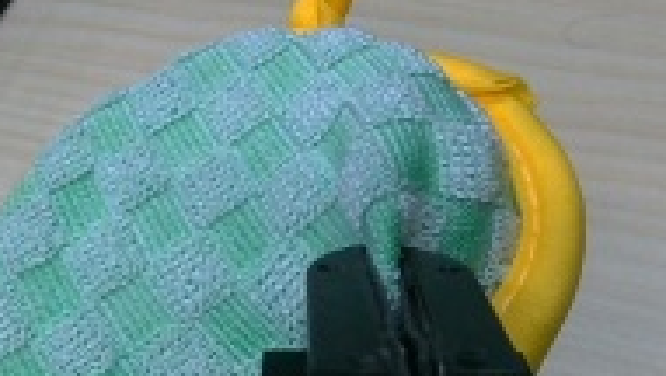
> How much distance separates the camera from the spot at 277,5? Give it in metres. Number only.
0.289
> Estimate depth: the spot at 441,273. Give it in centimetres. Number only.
10.0
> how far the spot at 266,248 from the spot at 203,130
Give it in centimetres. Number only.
3.4
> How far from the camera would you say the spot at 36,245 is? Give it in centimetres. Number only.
13.4
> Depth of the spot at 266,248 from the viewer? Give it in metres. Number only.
0.118
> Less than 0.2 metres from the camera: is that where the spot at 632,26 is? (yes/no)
No.
